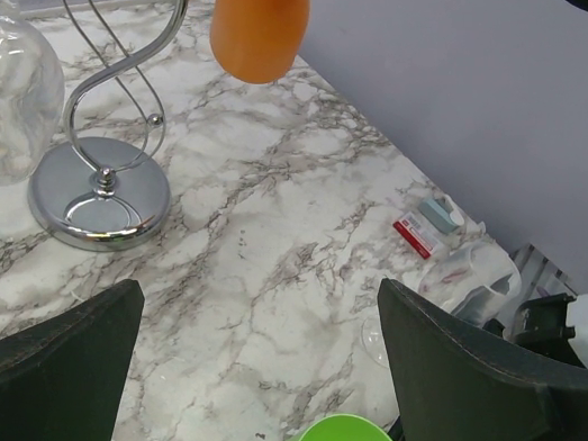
- camera to the spot at pixel (390, 38) distance pls
Measure in millimeters. Spell it out.
- Seven hundred fifty millimetres.
- Depth of the spot at pixel (285, 54) from the viewer in millimeters? Spell it out.
- Three hundred sixty-seven millimetres.
- Estimate the distance from the camera to the spot at pixel (45, 296). Measure in millimeters. Spell it out.
- Four hundred millimetres.
- Which is nearer to the camera, would you say: the spot at pixel (439, 345) or the spot at pixel (316, 153)?
- The spot at pixel (439, 345).
- Camera-to-spot at pixel (324, 29) range in millimeters? Spell it out.
- Eight hundred nineteen millimetres.
- Is it more than 2000 millimetres from the camera to the spot at pixel (476, 196)? Write 1 for yes and 0 for no.
- 0
- Please determine how far apart the spot at pixel (390, 38) and the spot at pixel (316, 153) are. Measure in millimeters. Spell it out.
- Two hundred forty-seven millimetres.
